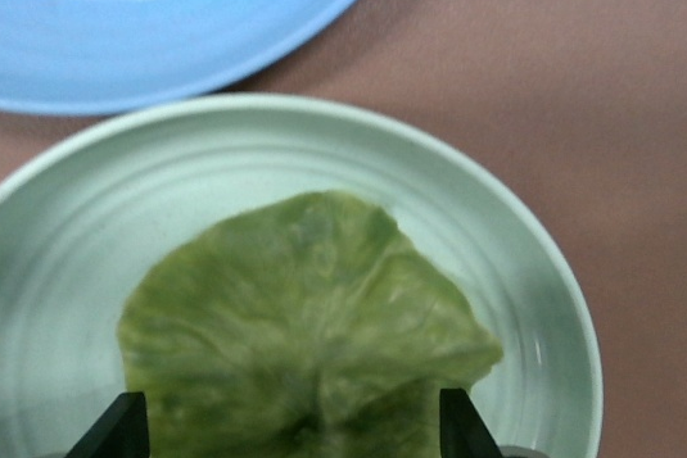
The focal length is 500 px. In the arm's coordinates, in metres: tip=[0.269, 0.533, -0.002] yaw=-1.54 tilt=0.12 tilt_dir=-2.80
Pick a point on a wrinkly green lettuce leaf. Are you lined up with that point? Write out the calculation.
Wrinkly green lettuce leaf: at (299, 349)
Spot straight below the gripper: (295, 397)
Gap right in the image ≈ 0.002 m
Gap up in the image ≈ 0.024 m
Image right, in the arm's axes = (cos(yaw), sin(yaw)) = (cos(-1.54), sin(-1.54)) = (0.031, -1.000)
Image up, in the arm's axes = (-sin(yaw), cos(yaw)) = (1.000, 0.031)
Move = gap right * image right + gap up * image up = 0.002 * (0.031, -1.000) + 0.024 * (1.000, 0.031) = (0.024, -0.001) m
New position = tip + move = (0.269, 0.533) + (0.024, -0.001) = (0.293, 0.532) m
Distance to move = sqrt(0.024^2 + (-0.001)^2) = 0.024 m
Lined up (within 0.02 m)? 0.024 >= 0.02, so no
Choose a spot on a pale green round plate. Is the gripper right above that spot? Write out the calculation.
Pale green round plate: at (30, 279)
Spot straight below the gripper: (295, 397)
Gap right in the image ≈ -0.074 m
Gap up in the image ≈ 0.048 m
Image right, in the arm's axes = (cos(yaw), sin(yaw)) = (cos(-1.54), sin(-1.54)) = (0.031, -1.000)
Image up, in the arm's axes = (-sin(yaw), cos(yaw)) = (1.000, 0.031)
Move = gap right * image right + gap up * image up = -0.074 * (0.031, -1.000) + 0.048 * (1.000, 0.031) = (0.046, 0.075) m
New position = tip + move = (0.269, 0.533) + (0.046, 0.075) = (0.315, 0.608) m
Distance to move = sqrt(0.046^2 + 0.075^2) = 0.088 m
Lined up (within 0.02 m)? 0.088 >= 0.02, so no
